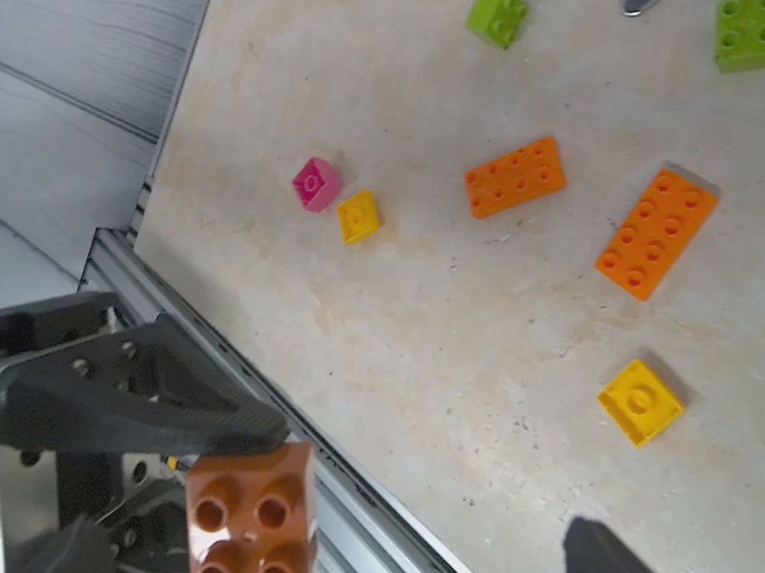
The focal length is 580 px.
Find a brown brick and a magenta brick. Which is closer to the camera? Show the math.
Brown brick: pixel (248, 520), depth ≈ 14.7 cm
Magenta brick: pixel (317, 182), depth ≈ 48.6 cm
Comparison: 14.7 < 48.6
Closer: brown brick
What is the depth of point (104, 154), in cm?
71.3
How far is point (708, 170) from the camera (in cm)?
31.0
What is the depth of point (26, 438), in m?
0.17
